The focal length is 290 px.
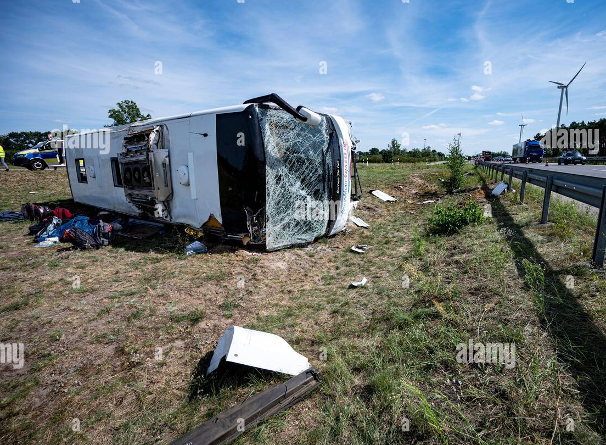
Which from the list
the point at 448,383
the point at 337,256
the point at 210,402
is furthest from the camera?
the point at 337,256

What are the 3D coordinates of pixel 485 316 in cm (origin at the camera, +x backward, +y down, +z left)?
(-255, 89, -173)

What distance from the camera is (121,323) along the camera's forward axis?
3.70 metres

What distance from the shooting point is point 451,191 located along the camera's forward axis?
45.0ft

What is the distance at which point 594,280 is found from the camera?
2.52 meters

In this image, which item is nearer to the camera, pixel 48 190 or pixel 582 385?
pixel 582 385

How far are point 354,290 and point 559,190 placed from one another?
12.7 feet

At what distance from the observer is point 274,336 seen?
293 centimetres

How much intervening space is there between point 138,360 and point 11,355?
1343 mm

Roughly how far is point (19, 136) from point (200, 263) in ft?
363

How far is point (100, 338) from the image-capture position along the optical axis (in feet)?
11.2

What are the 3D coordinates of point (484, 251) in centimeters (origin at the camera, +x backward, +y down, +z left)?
(-394, 43, -263)

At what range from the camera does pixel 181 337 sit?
344 centimetres

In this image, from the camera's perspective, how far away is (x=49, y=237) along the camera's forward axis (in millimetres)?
7237

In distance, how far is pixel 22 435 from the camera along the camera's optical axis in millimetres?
2238

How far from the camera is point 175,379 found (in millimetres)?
2787

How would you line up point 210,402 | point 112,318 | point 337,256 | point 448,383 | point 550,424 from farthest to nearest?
point 337,256
point 112,318
point 210,402
point 448,383
point 550,424

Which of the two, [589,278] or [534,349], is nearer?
[534,349]

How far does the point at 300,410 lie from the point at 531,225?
4.93m

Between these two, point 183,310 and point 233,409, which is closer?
point 233,409

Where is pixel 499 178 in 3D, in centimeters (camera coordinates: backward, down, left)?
(-1349, -213, -964)

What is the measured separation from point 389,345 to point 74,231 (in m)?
7.23

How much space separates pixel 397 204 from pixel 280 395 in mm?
10885
